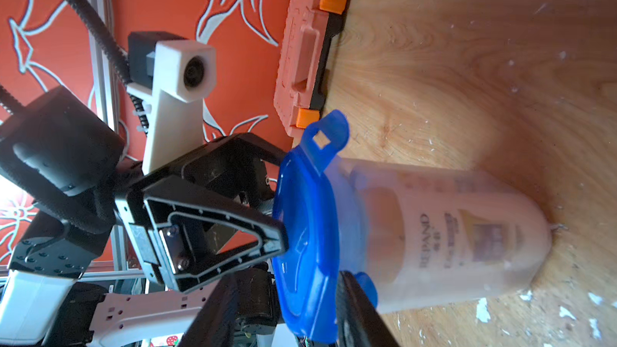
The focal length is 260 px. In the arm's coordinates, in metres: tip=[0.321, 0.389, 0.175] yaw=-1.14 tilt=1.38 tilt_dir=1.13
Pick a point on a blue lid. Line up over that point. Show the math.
Blue lid: pixel (307, 269)
Going straight down, the gripper lands at: (575, 279)
Gap right in the image ≈ -0.020 m
Gap up in the image ≈ 0.004 m
Image right, in the arm's axes = (cos(yaw), sin(yaw)) = (cos(-1.14), sin(-1.14)) = (0.418, -0.909)
Image up, in the arm's axes = (-sin(yaw), cos(yaw)) = (0.909, 0.418)
Move = gap right * image right + gap up * image up = -0.020 * (0.418, -0.909) + 0.004 * (0.909, 0.418) = (-0.005, 0.020) m
Goal = tip + move = (0.321, 0.389) + (-0.005, 0.020) = (0.316, 0.409) m
Distance to move = sqrt((-0.005)^2 + 0.020^2) = 0.021 m
Lined up already (within 0.02 m)? 0.021 >= 0.02, so no
